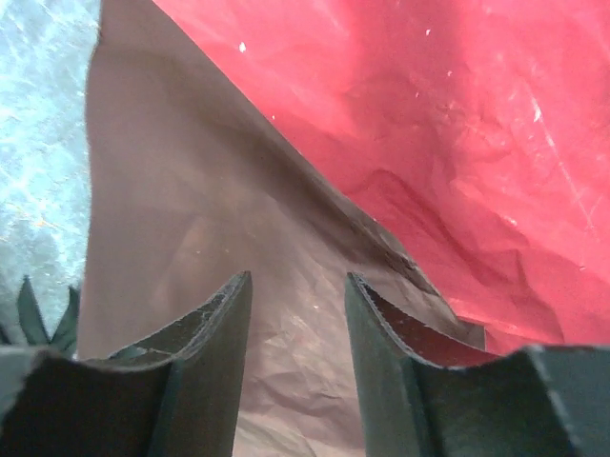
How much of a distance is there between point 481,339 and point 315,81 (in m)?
0.172

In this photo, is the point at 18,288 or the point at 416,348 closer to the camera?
the point at 416,348

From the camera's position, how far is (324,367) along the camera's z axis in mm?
243

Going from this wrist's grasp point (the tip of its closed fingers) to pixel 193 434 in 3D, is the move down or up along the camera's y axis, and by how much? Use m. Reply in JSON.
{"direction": "down", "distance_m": 0.020}

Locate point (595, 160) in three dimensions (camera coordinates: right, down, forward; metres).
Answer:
(0.137, -0.032, 0.173)

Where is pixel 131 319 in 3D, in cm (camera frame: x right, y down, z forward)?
(-13.3, 7.0, 28.5)

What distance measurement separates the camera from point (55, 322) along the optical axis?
0.325 meters

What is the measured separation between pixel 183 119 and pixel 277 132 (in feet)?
0.205

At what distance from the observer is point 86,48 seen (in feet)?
0.827

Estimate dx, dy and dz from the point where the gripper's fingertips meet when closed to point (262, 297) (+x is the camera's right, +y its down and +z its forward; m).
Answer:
(-0.025, 0.024, 0.095)

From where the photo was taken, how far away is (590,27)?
0.531 feet

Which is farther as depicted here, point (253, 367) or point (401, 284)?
point (253, 367)

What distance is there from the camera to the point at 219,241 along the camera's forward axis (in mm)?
241

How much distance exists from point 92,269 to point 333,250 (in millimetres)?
201

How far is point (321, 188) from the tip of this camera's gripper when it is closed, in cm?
8.1

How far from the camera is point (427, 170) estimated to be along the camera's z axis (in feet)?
0.643

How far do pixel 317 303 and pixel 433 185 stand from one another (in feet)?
0.319

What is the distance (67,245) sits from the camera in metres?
0.299

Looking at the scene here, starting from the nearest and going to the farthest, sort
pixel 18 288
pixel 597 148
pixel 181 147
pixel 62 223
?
pixel 597 148, pixel 181 147, pixel 62 223, pixel 18 288

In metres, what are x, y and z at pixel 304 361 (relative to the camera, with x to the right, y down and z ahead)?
(0.001, 0.088, 0.246)

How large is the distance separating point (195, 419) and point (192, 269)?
7.50 inches

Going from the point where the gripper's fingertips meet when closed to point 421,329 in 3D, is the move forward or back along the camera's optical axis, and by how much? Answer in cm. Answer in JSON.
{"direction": "back", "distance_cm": 6.0}

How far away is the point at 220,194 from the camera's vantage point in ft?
0.758

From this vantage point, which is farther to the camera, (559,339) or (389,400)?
(559,339)

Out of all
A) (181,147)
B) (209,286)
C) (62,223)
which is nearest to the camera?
(181,147)

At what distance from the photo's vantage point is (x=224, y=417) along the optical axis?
9.9 cm
